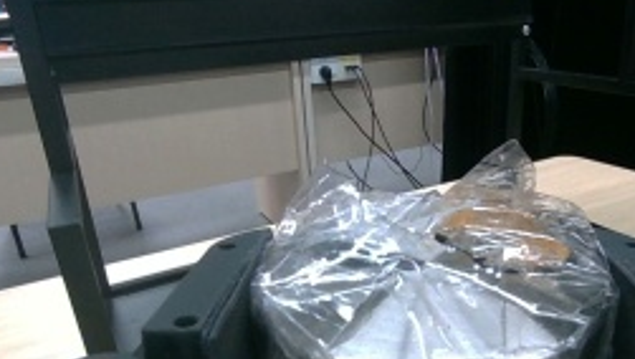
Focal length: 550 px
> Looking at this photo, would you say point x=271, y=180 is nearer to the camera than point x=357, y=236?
no
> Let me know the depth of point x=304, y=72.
5.8 ft
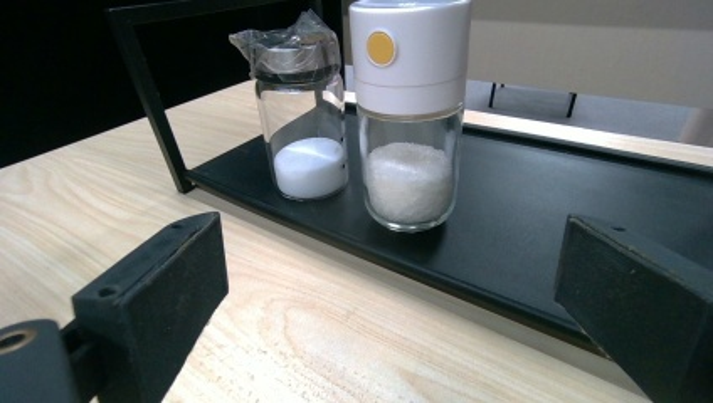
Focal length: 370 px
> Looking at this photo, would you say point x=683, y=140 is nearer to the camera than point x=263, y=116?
no
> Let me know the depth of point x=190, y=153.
1.2 ft
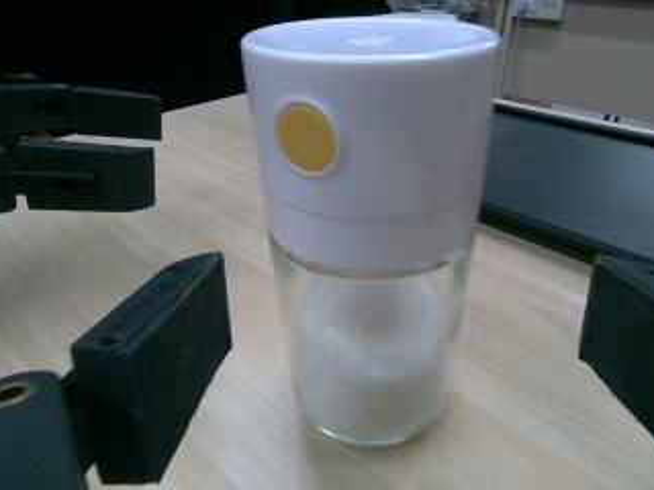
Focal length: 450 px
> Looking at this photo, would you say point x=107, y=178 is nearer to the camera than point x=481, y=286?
yes
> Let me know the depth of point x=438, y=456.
0.5 ft
